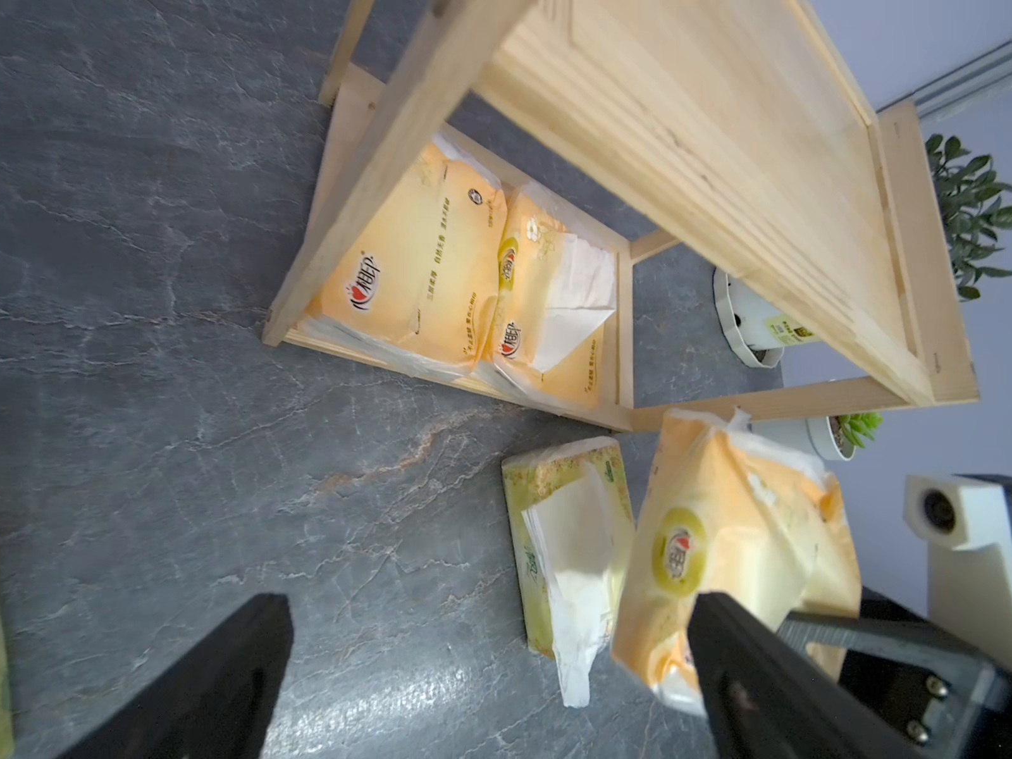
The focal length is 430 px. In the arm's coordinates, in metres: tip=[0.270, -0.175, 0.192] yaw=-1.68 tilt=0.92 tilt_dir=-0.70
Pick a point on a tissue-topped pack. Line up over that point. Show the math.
Tissue-topped pack: pixel (553, 296)
Where the gripper would land: (294, 542)
Offset right in the image ~ 0.141 m
Offset up in the image ~ 0.147 m
Image right, in the arm's axes = (cos(yaw), sin(yaw)) = (cos(-1.68), sin(-1.68)) = (-0.109, -0.994)
Image up, in the arm's axes = (-sin(yaw), cos(yaw)) = (0.994, -0.109)
Move = offset right * image right + offset up * image up = 0.141 * (-0.109, -0.994) + 0.147 * (0.994, -0.109) = (0.131, -0.156) m
New position = tip + move = (0.270, -0.175) + (0.131, -0.156) = (0.401, -0.331) m
Distance to move = sqrt(0.131**2 + (-0.156)**2) = 0.204 m
Lined up already (within 0.02 m)? 0.204 >= 0.02, so no
